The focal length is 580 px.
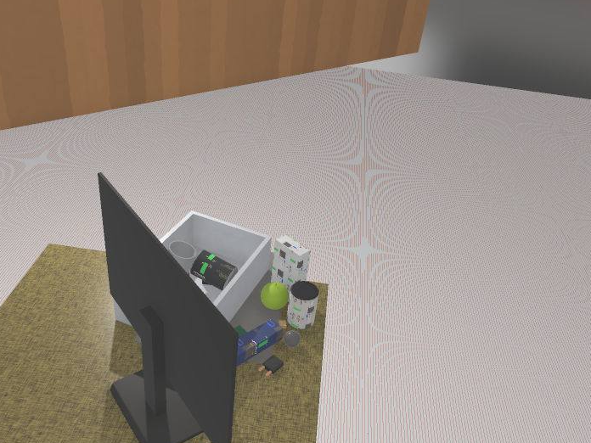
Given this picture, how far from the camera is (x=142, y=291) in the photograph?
3.808 ft

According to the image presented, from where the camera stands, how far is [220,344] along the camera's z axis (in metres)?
0.903

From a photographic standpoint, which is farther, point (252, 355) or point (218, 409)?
point (252, 355)

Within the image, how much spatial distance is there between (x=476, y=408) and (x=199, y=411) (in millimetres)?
1639

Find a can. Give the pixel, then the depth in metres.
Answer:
(212, 270), 1.518 metres

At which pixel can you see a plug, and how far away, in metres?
(272, 365), 1.384 metres

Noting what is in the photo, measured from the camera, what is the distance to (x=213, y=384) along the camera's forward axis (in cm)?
97.7

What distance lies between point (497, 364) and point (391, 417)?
62.0 centimetres

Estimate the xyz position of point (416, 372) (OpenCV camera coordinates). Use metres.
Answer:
(0.525, 0.655, 2.493)

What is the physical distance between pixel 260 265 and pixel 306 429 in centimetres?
50.3

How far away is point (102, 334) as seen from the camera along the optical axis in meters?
1.427

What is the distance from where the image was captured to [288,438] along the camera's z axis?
1.239m

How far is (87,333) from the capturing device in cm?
142.7

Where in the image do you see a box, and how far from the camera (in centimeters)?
(289, 261), 153.0 centimeters

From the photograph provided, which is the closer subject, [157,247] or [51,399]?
[157,247]

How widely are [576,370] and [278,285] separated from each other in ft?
5.801

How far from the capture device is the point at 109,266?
4.306 feet

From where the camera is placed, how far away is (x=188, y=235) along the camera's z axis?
5.583ft

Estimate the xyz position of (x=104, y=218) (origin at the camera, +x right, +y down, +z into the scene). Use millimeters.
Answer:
(-412, -6, 1240)

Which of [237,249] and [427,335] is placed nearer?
[237,249]
